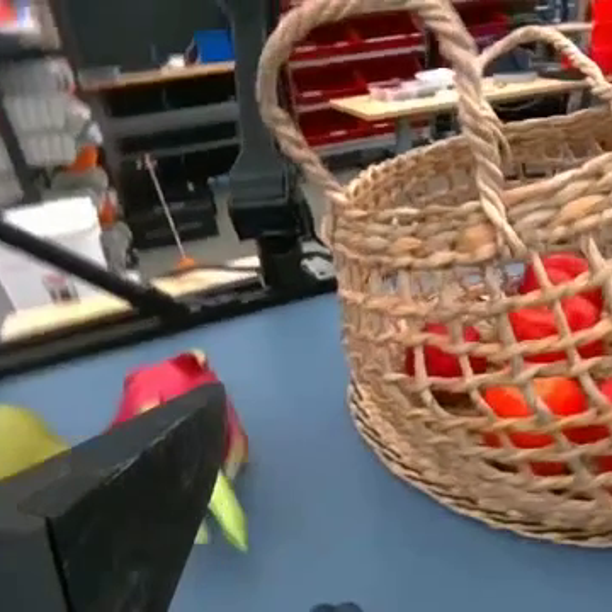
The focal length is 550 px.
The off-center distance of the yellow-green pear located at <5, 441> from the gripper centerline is 27.5 cm left.
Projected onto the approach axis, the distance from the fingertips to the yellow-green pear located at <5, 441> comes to 23.7 cm.
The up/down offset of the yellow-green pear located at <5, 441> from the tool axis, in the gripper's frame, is 17.1 cm down.
